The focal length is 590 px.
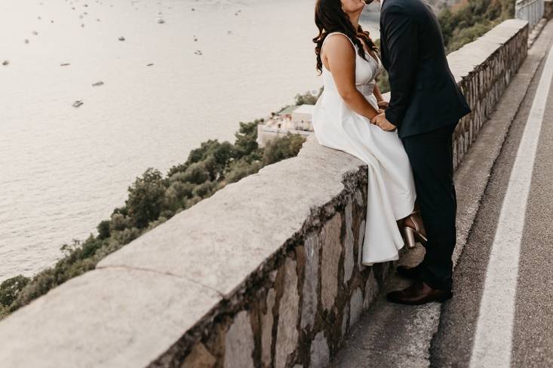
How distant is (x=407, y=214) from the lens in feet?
8.63

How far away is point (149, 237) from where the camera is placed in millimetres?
1883

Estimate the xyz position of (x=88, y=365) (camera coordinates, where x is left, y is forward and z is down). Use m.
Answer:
(0.40, 1.25, 0.39)

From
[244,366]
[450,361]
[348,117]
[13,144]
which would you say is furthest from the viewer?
[13,144]

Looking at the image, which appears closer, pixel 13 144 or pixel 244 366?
pixel 244 366

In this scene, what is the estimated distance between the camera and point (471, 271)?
3.06 m

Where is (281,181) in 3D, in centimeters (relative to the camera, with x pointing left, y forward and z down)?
(-2, 240, -1)

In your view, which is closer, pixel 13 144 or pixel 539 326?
pixel 539 326

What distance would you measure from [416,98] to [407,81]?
108 mm

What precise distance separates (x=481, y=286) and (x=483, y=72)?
11.6 feet

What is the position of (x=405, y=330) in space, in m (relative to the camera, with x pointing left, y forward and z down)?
(-0.57, 2.57, 0.64)

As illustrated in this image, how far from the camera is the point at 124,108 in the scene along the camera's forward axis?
63.3 m

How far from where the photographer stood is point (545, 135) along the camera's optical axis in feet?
18.8

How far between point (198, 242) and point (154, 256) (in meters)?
0.15

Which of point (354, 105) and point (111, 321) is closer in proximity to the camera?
point (111, 321)

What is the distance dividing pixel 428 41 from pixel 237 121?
57367mm

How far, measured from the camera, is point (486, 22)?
31.8 m

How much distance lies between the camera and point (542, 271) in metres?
2.99

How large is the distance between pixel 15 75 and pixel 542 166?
247 ft

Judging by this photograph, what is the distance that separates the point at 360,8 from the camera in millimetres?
2709

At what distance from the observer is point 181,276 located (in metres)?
1.64

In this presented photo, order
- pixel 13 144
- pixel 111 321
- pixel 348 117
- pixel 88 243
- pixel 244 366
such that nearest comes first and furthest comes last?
1. pixel 111 321
2. pixel 244 366
3. pixel 348 117
4. pixel 88 243
5. pixel 13 144

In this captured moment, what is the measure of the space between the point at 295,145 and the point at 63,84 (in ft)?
124
